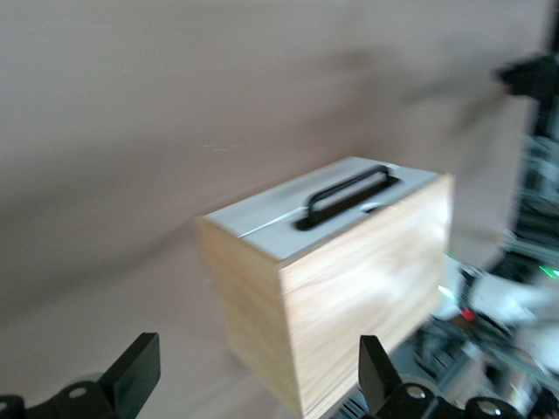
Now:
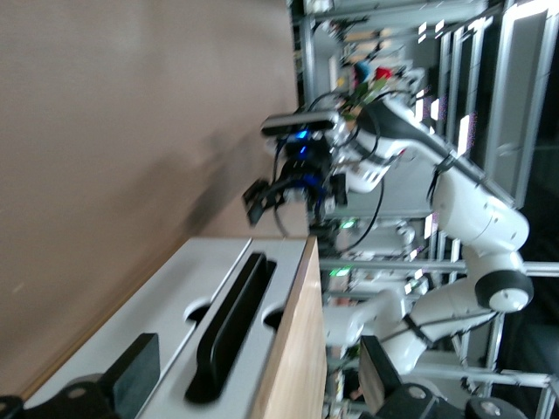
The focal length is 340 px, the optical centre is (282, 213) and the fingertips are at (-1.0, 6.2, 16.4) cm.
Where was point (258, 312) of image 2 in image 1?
[361, 203]
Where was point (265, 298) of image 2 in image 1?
[372, 197]
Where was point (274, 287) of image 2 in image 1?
[384, 193]
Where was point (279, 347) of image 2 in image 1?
[360, 221]
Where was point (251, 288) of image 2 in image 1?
[368, 190]
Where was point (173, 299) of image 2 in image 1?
[313, 186]
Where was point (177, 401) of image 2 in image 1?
[289, 225]
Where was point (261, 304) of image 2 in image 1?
[366, 199]
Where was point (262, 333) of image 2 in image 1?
[356, 213]
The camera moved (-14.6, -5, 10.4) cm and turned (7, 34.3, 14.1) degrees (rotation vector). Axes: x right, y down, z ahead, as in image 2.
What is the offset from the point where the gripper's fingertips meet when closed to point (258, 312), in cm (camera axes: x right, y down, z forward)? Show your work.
Same point in image 1: (361, 203)
Lens distortion: small
Corrected for the turn = (361, 203) rotated by (-7, -34.3, -14.1) degrees = (152, 253)
Disparity in x = 152 − 258 = -106 px
Pixels from centre = 152 − 282 = -130 px
Depth = (focal length × move right − pixels from centre × move ahead) / disparity = (340 × (-14.6) − (-130) × 10.4) / (-106) = (-4964 − (-1352)) / (-106) = -3612 / (-106) = 34.1 cm
Right of the camera = (x − centre x) × depth / focal length = (258 − 282) × 34.1 / 340 = -2.4 cm
Down from the camera = (y − centre y) × depth / focal length = (312 − 213) × 34.1 / 340 = 9.9 cm
Offset = (right, down, depth) − fingertips = (-2.4, 9.9, 34.1) − (-1.0, 6.2, 16.4) = (-1.4, 3.7, 17.7) cm
Between the fingers? no
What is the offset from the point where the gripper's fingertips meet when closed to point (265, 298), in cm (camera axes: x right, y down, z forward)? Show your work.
Same point in image 1: (372, 197)
Lens distortion: small
Corrected for the turn = (372, 197) rotated by (-7, -34.3, -14.1) degrees = (162, 244)
Disparity in x = 162 − 265 = -103 px
Pixels from centre = 162 − 282 = -120 px
Depth = (focal length × move right − pixels from centre × move ahead) / disparity = (340 × (-14.6) − (-120) × 10.4) / (-103) = (-4964 − (-1248)) / (-103) = -3716 / (-103) = 36.1 cm
Right of the camera = (x − centre x) × depth / focal length = (265 − 282) × 36.1 / 340 = -1.8 cm
Down from the camera = (y − centre y) × depth / focal length = (298 − 213) × 36.1 / 340 = 9.0 cm
Offset = (right, down, depth) − fingertips = (-1.8, 9.0, 36.1) − (-1.0, 6.2, 16.4) = (-0.8, 2.8, 19.7) cm
Between the fingers? no
